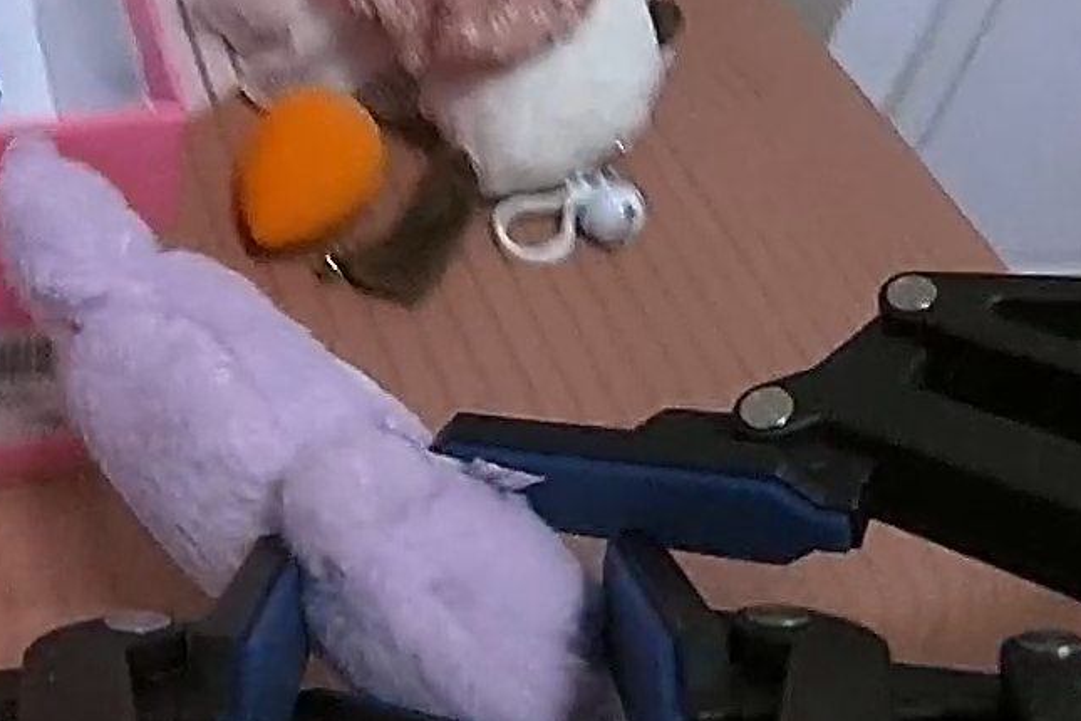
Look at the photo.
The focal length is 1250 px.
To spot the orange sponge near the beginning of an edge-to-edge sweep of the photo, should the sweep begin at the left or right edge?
left
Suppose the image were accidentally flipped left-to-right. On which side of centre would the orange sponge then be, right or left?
right
